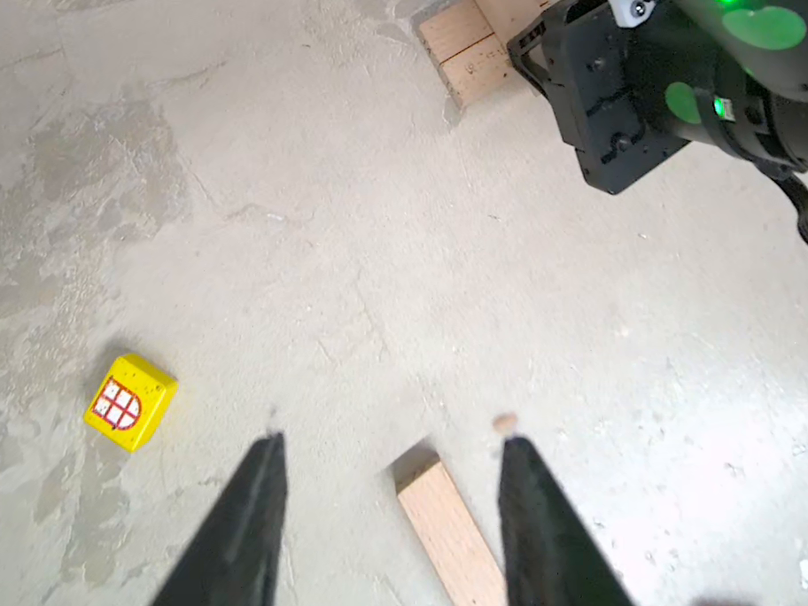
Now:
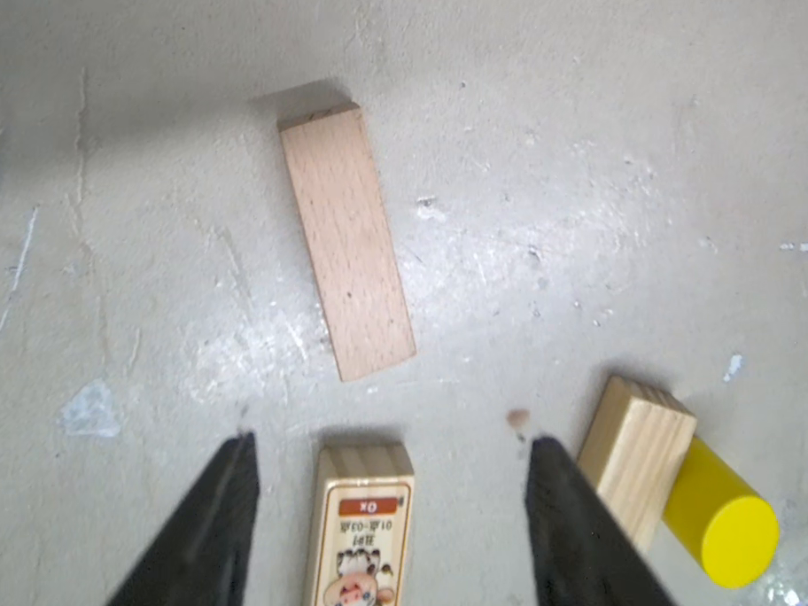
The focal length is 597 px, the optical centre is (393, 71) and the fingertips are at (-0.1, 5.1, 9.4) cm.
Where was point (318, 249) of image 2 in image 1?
[444, 573]
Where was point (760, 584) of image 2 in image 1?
out of view
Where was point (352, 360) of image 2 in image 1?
out of view
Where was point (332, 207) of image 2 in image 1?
[443, 538]
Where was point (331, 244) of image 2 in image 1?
[451, 565]
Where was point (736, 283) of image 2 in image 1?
[771, 496]
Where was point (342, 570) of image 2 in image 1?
out of view
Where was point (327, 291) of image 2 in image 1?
[458, 603]
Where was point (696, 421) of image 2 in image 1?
out of view
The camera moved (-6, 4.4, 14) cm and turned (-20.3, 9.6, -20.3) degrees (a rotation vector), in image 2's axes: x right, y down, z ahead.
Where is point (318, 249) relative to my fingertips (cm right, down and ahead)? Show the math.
In image 1: (444, 573)
Lens distortion: small, but non-square pixels can throw off triangulation
Depth: about 17.5 cm
Right of the camera: about -2.2 cm
Down from the camera: about 4.9 cm
From the fingertips = (right, down, depth) - fingertips = (-2.2, 4.9, 17.5) - (-0.1, 5.1, 9.4) = (-2.1, -0.2, 8.1) cm
Would the fingertips close on that exact spot? no
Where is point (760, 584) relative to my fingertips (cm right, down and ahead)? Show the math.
In image 1: out of view, so can't triangulate
Depth: about 24.0 cm
Right of the camera: about 14.8 cm
Down from the camera: about 19.3 cm
From the fingertips = (right, down, depth) - fingertips = (14.8, 19.3, 24.0) - (-0.1, 5.1, 9.4) = (14.9, 14.2, 14.6) cm
Would the fingertips close on that exact spot? no
